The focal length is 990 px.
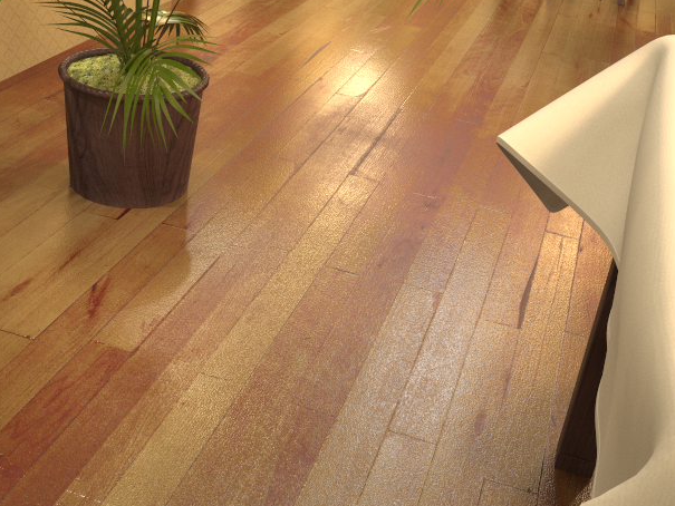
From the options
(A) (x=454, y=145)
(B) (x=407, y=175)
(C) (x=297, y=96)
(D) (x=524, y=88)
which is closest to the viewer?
(B) (x=407, y=175)

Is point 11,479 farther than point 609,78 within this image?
Yes

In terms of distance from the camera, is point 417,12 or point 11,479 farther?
point 417,12

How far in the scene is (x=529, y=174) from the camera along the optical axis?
1.54m

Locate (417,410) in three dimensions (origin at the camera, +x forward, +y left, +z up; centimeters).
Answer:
(180, -14, -28)

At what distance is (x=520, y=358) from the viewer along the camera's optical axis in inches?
78.6

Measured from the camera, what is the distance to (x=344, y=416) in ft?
5.77

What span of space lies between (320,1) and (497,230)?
2073 mm

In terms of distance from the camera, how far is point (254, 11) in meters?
3.95

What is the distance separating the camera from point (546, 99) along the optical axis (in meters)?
3.46

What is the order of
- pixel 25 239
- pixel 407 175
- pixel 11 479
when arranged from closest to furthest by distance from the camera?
1. pixel 11 479
2. pixel 25 239
3. pixel 407 175

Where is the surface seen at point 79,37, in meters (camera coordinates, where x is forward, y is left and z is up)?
(3.31, 0.88, 0.73)

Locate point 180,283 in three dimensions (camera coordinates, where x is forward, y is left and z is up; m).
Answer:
(2.07, 0.33, -0.06)

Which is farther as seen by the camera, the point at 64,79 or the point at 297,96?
the point at 297,96

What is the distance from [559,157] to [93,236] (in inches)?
46.7

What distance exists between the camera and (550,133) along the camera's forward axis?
4.49 feet

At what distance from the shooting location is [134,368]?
1.79m

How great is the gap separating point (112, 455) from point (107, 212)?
2.76 feet

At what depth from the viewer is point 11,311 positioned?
6.21 ft

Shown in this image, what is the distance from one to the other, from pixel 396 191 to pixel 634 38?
225 cm

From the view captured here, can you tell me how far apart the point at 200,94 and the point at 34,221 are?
1.57ft

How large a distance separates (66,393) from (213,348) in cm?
30

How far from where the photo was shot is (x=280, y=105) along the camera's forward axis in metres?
3.06
